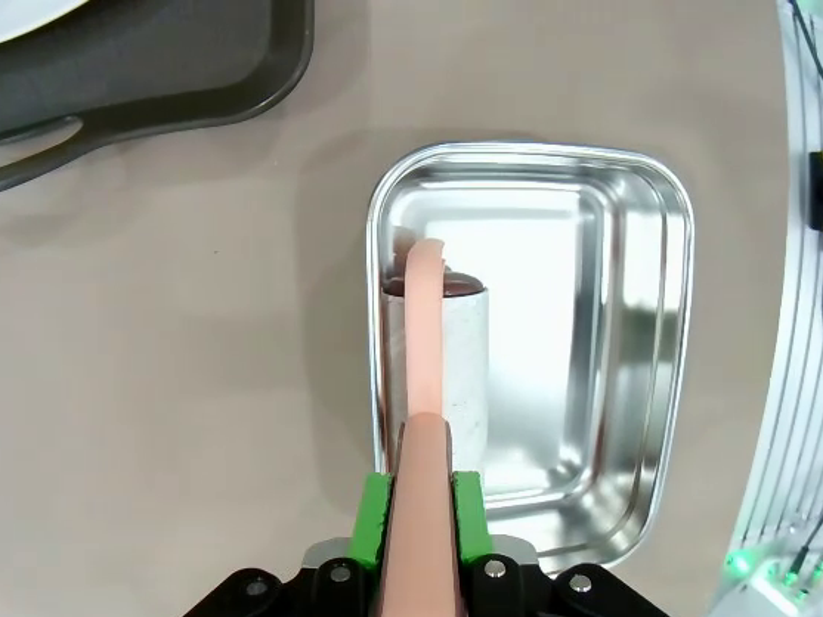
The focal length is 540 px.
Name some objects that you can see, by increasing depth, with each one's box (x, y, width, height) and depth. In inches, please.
1. white cylinder: [383, 291, 106, 184]; 7.4 in
2. silver metal tray: [366, 142, 327, 429]; 9.5 in

